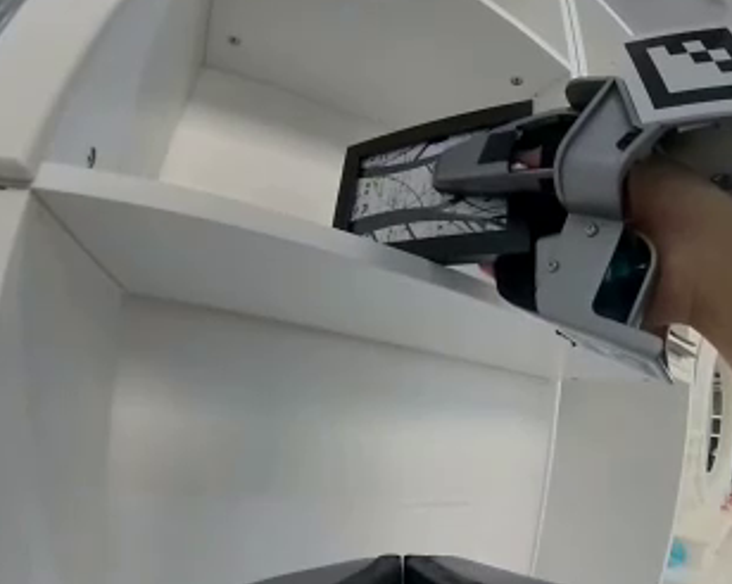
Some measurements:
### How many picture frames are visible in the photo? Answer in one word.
One

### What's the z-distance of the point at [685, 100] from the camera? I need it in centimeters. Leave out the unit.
10.6

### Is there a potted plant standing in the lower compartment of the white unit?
No, the lower compartment has no potted plant in it.

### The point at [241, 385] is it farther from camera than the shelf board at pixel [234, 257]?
Yes.

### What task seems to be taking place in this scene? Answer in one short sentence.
A dark-framed picture seems to be being placed on or taken from a white shelf with a hand-worn gripper.

